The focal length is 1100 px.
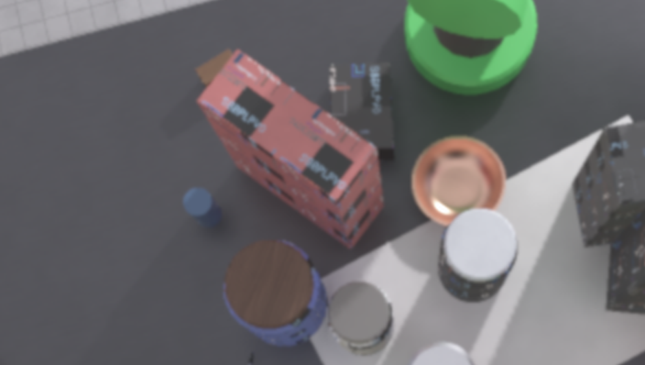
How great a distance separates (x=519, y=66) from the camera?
1.147 metres

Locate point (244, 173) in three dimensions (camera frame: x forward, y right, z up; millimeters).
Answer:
(1169, -82, 9)

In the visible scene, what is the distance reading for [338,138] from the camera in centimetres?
93.8

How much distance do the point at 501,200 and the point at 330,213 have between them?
0.668 feet

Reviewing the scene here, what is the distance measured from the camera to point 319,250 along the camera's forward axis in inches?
44.98

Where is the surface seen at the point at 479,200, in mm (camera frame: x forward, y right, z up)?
(1136, 163, -19)

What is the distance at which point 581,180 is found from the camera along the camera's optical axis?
3.541 ft

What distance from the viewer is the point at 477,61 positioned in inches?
44.94

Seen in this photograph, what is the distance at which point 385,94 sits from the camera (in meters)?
1.126

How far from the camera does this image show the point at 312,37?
47.23 inches

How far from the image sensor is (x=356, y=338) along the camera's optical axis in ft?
3.287

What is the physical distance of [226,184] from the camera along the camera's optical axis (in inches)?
45.98

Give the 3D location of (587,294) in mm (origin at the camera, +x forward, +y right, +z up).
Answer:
(1108, 271, -114)
